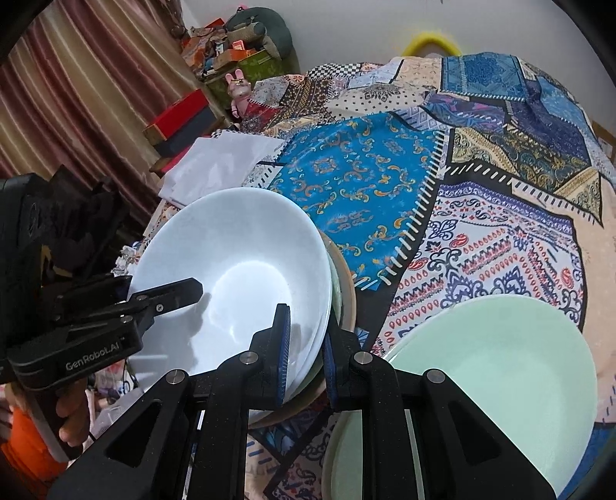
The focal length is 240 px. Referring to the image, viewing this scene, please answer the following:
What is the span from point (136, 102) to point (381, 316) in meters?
1.74

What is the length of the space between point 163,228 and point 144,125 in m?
1.53

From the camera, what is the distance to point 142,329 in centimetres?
10.8

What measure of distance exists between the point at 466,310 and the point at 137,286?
0.22m

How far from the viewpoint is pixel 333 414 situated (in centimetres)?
13.2

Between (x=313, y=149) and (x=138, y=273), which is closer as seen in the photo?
(x=138, y=273)

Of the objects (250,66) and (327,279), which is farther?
(250,66)

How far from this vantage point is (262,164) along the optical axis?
37.3 cm

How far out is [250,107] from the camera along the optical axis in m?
0.78

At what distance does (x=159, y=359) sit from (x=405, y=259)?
0.20m

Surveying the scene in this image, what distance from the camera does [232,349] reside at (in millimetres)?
144

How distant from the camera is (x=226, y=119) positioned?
0.93m

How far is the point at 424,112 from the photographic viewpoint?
276 millimetres

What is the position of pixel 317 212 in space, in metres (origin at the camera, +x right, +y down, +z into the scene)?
(0.017, -0.043, 0.236)

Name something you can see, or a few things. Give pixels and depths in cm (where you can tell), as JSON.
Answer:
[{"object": "green plate", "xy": [500, 369]}, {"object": "white bowl", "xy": [231, 269], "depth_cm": 17.0}]

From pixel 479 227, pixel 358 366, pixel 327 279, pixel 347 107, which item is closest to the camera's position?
pixel 358 366

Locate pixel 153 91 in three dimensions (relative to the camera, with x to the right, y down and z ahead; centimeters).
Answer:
(-97.0, -108.2, 106.2)

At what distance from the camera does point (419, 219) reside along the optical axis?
0.20 m
